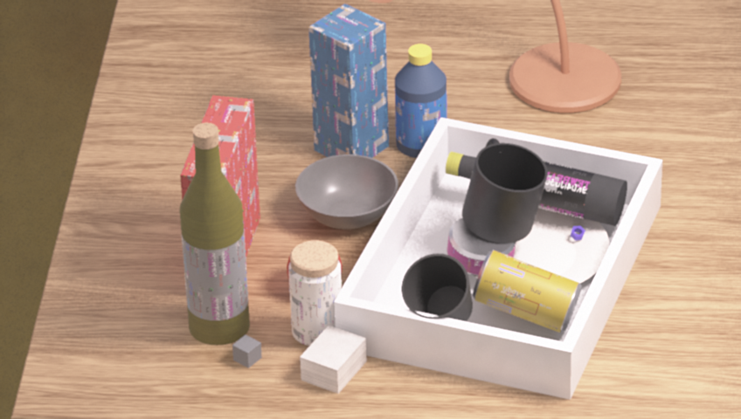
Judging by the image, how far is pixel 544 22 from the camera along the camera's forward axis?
14.187ft

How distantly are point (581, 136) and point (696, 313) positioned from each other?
39.5cm

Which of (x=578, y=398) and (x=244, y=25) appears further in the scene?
(x=244, y=25)

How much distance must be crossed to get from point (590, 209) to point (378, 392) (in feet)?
1.295

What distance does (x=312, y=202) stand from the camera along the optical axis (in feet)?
13.067

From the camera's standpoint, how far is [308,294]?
3719 millimetres

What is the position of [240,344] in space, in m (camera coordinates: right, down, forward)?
(-0.158, 0.165, 3.745)

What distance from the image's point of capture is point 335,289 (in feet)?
12.231

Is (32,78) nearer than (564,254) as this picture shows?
No

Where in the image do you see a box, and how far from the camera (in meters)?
(349, 84), 3.975 meters

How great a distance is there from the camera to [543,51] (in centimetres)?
423.7

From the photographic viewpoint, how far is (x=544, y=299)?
3.740 m

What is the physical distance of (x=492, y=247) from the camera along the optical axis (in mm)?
3834

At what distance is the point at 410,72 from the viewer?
4017 millimetres

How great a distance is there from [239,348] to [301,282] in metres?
0.114

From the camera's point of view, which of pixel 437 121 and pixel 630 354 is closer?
pixel 630 354

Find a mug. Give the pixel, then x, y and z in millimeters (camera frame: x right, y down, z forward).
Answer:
[504, 192], at (165, -21, 3783)

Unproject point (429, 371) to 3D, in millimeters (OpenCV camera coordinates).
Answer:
(72, 197, 3734)

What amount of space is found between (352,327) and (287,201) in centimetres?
32.3
